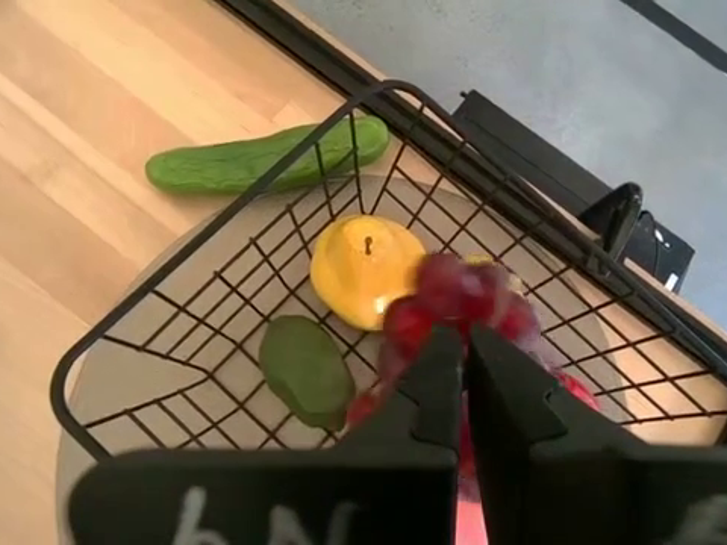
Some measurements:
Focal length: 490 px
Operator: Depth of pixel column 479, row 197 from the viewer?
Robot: 37.3 cm.
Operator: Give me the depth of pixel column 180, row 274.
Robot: 34.9 cm.
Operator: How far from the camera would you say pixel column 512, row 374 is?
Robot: 7.8 cm.
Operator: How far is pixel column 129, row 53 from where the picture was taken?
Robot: 38.6 cm.
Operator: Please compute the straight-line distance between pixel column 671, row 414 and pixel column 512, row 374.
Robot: 34.4 cm.
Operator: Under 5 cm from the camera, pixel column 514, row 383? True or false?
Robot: False.
